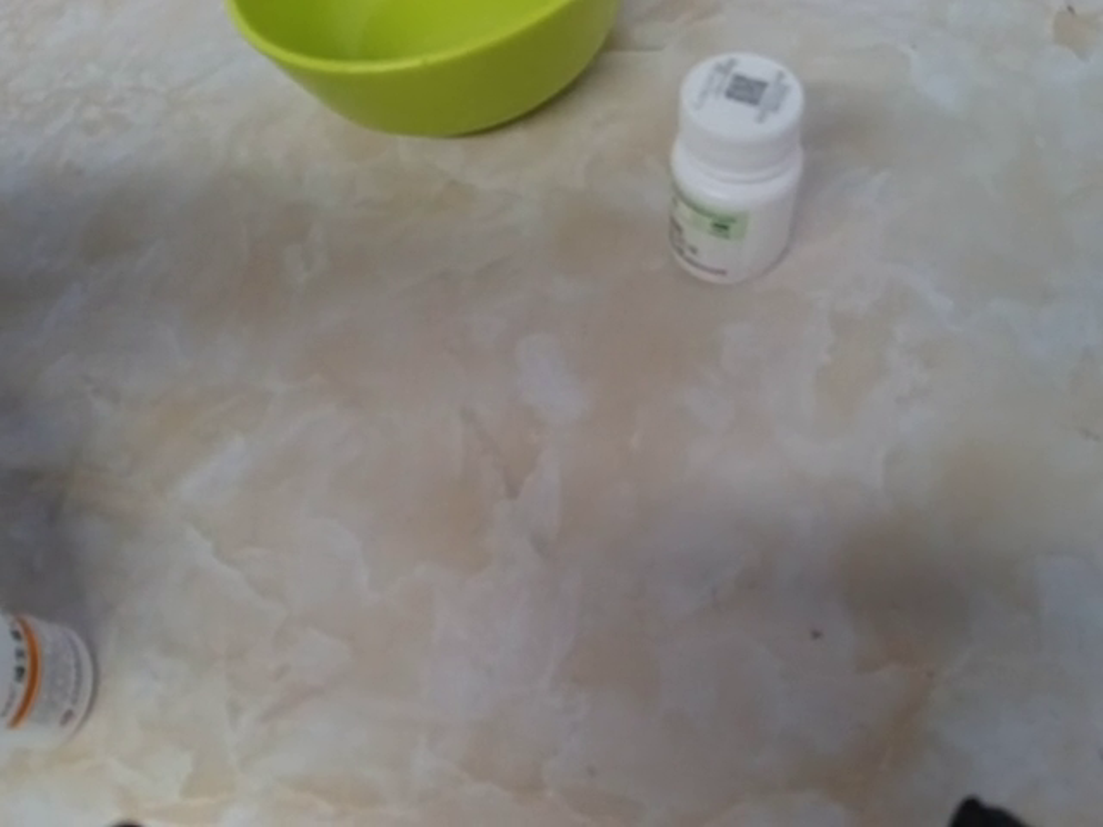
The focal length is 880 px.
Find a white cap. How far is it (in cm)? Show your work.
Position in the image: (741, 99)
Edges: (680, 112), (803, 116)
Size in the image = sqrt((803 - 680)^2 + (116 - 112)^2) = 123 px
Actual size ≈ 2.5 cm
Depth = focal length * actual size / size in the image = 880 * 2.5 / 123 = 17.9 cm
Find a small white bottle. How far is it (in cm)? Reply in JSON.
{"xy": [736, 162], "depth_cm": 17.3}
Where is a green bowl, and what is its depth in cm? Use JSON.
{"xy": [416, 68], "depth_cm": 18.8}
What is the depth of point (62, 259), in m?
0.252
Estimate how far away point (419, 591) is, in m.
0.194
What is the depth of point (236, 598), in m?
0.200
